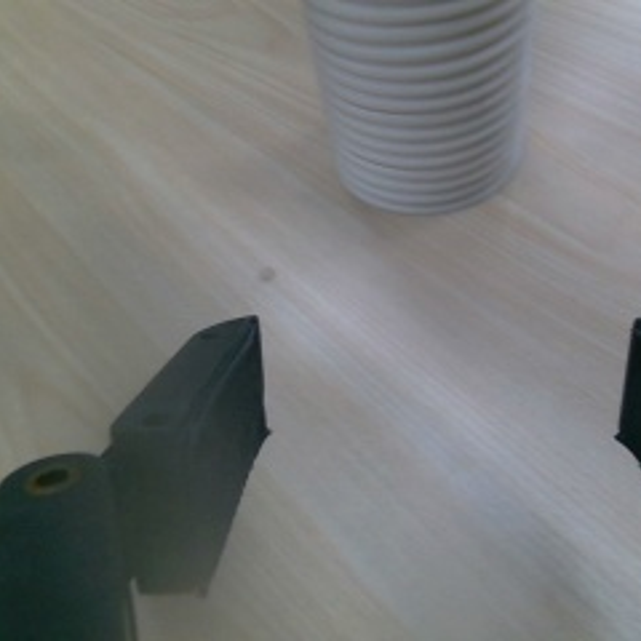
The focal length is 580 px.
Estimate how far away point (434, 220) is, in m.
0.206
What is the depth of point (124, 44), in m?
0.308
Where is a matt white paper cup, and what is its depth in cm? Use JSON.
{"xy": [423, 60], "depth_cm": 16.0}
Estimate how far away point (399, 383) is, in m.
0.169
